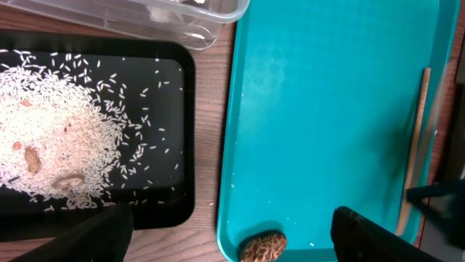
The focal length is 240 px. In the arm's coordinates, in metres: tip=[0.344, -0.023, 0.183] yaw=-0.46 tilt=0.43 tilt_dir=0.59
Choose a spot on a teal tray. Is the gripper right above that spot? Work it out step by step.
Teal tray: at (333, 55)
Spot straight below the gripper: (197, 146)
Offset right in the picture ≈ 0.173 m
Offset up in the picture ≈ 0.115 m
Picture right, in the arm's axes = (cos(yaw), sin(yaw)) = (cos(-0.46), sin(-0.46)) = (0.896, -0.444)
Picture up, in the arm's axes = (-sin(yaw), cos(yaw)) = (0.444, 0.896)
Move = offset right × picture right + offset up × picture up = 0.173 × (0.896, -0.444) + 0.115 × (0.444, 0.896) = (0.206, 0.026) m
New position = tip + move = (0.344, -0.023) + (0.206, 0.026) = (0.550, 0.003) m
Distance to move = √(0.206² + 0.026²) = 0.208 m
Lined up (within 0.02 m)? 0.208 ≥ 0.02, so no
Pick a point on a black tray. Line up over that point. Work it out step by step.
Black tray: at (129, 55)
Spot straight below the gripper: (197, 146)
Offset right in the picture ≈ -0.072 m
Offset up in the picture ≈ 0.098 m
Picture right, in the arm's axes = (cos(yaw), sin(yaw)) = (cos(-0.46), sin(-0.46)) = (0.896, -0.444)
Picture up, in the arm's axes = (-sin(yaw), cos(yaw)) = (0.444, 0.896)
Move = offset right × picture right + offset up × picture up = -0.072 × (0.896, -0.444) + 0.098 × (0.444, 0.896) = (-0.021, 0.120) m
New position = tip + move = (0.344, -0.023) + (-0.021, 0.120) = (0.323, 0.097) m
Distance to move = √((-0.021)² + 0.120²) = 0.122 m
Lined up before moving (within 0.02 m)? 0.122 ≥ 0.02, so no
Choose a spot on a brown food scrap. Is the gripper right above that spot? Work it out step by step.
Brown food scrap: at (31, 156)
Spot straight below the gripper: (197, 146)
Offset right in the picture ≈ -0.167 m
Offset up in the picture ≈ -0.006 m
Picture right, in the arm's axes = (cos(yaw), sin(yaw)) = (cos(-0.46), sin(-0.46)) = (0.896, -0.444)
Picture up, in the arm's axes = (-sin(yaw), cos(yaw)) = (0.444, 0.896)
Move = offset right × picture right + offset up × picture up = -0.167 × (0.896, -0.444) + (-0.006) × (0.444, 0.896) = (-0.152, 0.069) m
New position = tip + move = (0.344, -0.023) + (-0.152, 0.069) = (0.192, 0.046) m
Distance to move = √((-0.152)² + 0.069²) = 0.167 m
Lined up (within 0.02 m)? 0.167 ≥ 0.02, so no
